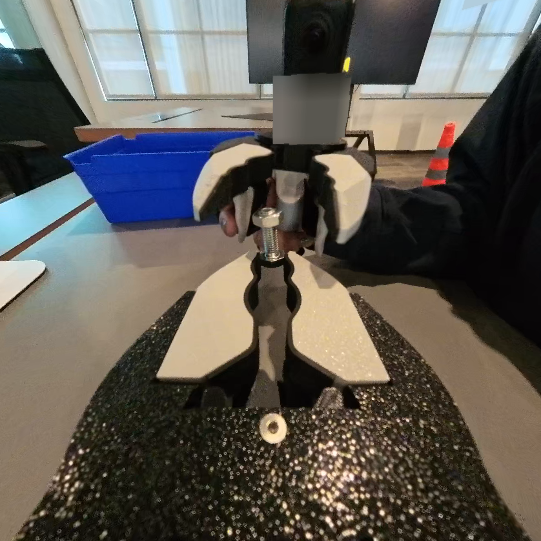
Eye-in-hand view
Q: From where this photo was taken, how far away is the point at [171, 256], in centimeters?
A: 30.0
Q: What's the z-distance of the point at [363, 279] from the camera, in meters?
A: 0.268
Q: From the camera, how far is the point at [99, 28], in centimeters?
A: 286.8
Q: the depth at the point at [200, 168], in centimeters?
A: 33.6
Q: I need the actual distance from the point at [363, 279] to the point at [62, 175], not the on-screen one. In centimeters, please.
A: 146.4
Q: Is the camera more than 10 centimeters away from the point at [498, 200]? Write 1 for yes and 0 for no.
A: 1
